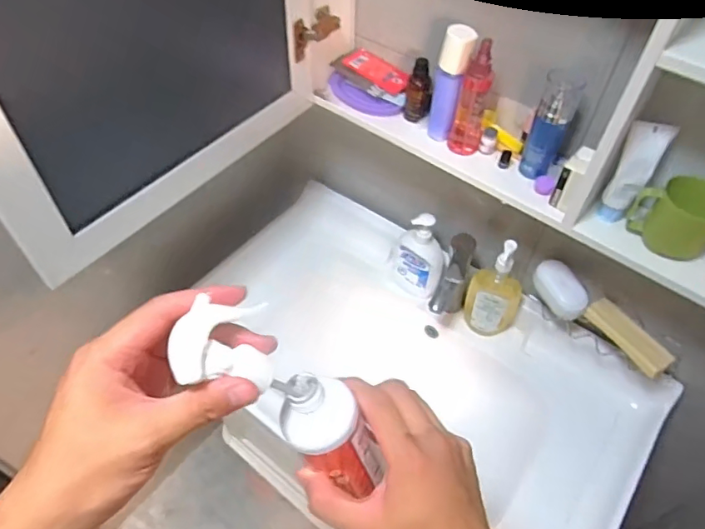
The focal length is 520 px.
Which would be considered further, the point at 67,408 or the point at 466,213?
the point at 466,213

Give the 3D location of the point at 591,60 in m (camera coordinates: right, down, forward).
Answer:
(0.321, -0.274, 0.703)

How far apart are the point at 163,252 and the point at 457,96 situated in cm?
69.9

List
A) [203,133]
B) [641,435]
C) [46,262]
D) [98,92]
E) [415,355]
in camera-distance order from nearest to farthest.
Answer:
[46,262] < [98,92] < [203,133] < [641,435] < [415,355]

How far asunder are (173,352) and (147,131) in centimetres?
56.1

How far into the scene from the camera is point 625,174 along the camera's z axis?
2.213 feet

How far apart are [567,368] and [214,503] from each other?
1224 millimetres

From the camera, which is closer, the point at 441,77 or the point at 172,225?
the point at 441,77

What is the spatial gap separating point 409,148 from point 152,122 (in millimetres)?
400

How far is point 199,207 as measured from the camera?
1.128m

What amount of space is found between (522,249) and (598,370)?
0.862 ft

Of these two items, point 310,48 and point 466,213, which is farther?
point 466,213

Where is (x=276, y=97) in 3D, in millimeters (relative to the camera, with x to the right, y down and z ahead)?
(-119, -263, 821)

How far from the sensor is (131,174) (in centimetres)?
76.0

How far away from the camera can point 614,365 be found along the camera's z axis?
970 millimetres

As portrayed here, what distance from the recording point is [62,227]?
606 millimetres

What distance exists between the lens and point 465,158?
2.705 ft

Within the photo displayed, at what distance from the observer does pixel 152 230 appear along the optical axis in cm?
105.8

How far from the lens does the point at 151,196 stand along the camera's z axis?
0.693 meters

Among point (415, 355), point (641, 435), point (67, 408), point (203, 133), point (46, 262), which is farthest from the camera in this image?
point (415, 355)

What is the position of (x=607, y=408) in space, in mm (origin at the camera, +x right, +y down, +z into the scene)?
(455, 257, 936)

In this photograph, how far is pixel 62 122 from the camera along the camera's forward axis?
0.668m

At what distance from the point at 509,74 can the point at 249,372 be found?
2.219 ft
